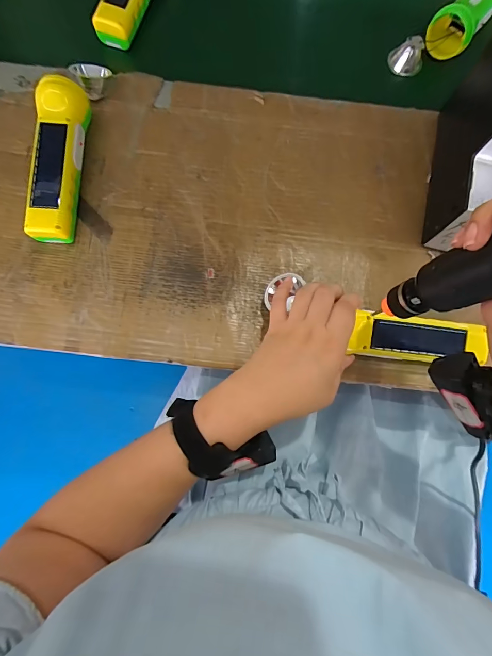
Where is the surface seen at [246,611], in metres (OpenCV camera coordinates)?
(0.000, 0.119, 0.142)

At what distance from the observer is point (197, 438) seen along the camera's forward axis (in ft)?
0.898

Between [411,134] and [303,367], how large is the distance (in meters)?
0.323

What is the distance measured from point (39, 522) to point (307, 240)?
1.189 ft

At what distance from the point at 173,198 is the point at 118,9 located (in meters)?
0.236

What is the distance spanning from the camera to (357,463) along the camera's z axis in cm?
37.7

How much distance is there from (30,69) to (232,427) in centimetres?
48.7

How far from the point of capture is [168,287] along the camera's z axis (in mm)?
361

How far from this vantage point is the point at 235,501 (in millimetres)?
302

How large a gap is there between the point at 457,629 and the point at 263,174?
401mm

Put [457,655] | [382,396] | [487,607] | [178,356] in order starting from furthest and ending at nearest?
[382,396] > [178,356] > [487,607] > [457,655]

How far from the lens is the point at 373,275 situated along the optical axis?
369 mm

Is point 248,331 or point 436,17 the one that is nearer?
point 248,331

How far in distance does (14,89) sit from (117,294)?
0.942ft

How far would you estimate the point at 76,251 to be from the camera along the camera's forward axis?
36.6 centimetres

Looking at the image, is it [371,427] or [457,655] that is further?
[371,427]

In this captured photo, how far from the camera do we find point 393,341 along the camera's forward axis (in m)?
0.421

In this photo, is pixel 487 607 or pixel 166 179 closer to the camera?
pixel 487 607

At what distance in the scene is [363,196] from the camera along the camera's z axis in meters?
0.386

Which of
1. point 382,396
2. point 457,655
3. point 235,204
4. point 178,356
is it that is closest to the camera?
point 457,655

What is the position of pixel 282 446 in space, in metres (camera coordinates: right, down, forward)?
(0.039, 0.128, 0.365)

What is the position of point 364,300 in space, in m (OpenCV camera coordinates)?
(0.125, -0.029, 0.360)

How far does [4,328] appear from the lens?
346mm
